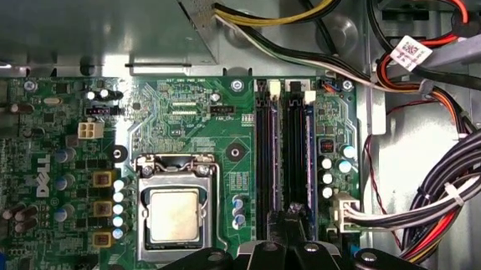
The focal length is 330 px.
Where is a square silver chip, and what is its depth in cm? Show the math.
Location: (175, 221)
Edge pixels: (173, 188), (175, 243)
Apparent size = sqrt((175 - 173)^2 + (243 - 188)^2) = 55 px
Physical size: about 3.4 cm
Depth = focal length * physical size / apparent size = 330 * 3.4 / 55 = 20.4 cm
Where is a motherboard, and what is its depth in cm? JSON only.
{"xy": [130, 174], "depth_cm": 21.0}
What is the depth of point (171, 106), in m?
0.22
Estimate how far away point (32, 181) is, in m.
0.21
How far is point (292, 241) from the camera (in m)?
0.12
